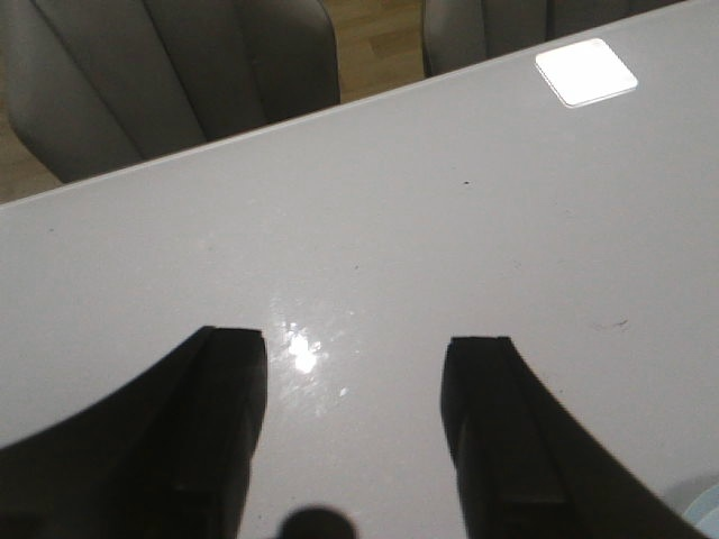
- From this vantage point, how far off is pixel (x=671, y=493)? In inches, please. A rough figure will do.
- 17 inches, roughly.
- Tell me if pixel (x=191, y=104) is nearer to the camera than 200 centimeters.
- Yes.
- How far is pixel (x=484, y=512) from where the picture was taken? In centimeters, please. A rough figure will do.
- About 8 centimeters.
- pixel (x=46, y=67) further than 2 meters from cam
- No.
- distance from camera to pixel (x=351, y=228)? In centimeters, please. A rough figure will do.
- 62 centimeters from the camera.
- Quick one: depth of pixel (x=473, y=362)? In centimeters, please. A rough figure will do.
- I'd estimate 10 centimeters.
